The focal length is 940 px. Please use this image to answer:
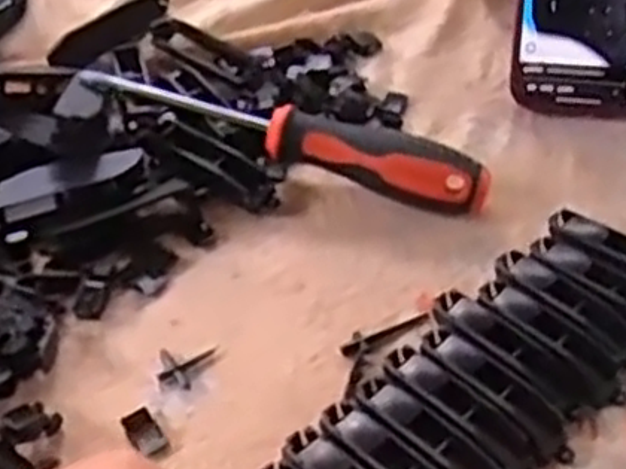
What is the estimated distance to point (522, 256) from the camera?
0.43 meters

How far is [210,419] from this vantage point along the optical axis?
0.39 m

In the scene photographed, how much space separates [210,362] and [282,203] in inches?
3.58

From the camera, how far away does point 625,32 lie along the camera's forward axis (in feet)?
1.56

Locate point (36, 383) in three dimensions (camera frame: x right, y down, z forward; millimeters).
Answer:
(-111, 60, 406)

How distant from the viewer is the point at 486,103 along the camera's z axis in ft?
1.67

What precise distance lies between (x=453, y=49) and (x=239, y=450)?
26.8 centimetres

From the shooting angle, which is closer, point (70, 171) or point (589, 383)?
point (589, 383)

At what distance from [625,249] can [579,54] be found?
0.12 metres

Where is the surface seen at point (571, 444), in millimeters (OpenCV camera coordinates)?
(106, 86, 382)

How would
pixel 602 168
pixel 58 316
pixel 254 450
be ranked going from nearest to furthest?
pixel 254 450 → pixel 58 316 → pixel 602 168

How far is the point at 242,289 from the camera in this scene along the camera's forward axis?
43.5 cm

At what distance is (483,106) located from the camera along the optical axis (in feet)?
1.66

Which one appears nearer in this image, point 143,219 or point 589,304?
point 589,304

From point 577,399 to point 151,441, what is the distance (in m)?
0.17

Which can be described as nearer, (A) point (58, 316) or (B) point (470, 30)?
(A) point (58, 316)

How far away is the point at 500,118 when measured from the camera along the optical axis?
501 mm

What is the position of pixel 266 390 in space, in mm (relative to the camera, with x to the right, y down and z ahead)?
(-18, 64, 400)

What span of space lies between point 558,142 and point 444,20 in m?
0.11

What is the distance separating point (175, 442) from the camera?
1.272ft

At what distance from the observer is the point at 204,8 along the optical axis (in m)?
0.55

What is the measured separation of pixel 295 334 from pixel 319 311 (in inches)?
0.61

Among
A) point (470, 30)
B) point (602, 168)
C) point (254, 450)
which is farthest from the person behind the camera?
point (470, 30)
